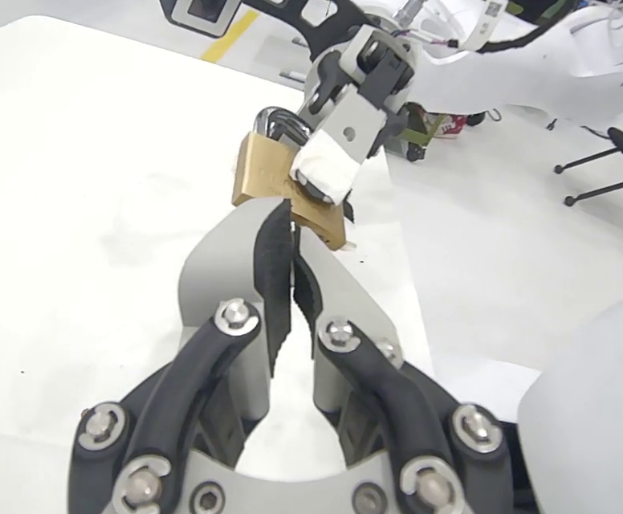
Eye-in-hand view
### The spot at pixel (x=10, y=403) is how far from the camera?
Its depth is about 21.4cm.

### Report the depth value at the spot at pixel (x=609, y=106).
It's about 42.2cm away.

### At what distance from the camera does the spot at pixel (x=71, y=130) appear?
I'd say 39.1cm.

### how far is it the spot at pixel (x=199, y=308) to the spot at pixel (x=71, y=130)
It comes to 40.3cm.

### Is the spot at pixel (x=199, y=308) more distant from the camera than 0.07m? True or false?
True.

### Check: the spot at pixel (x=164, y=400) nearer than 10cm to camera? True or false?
True.

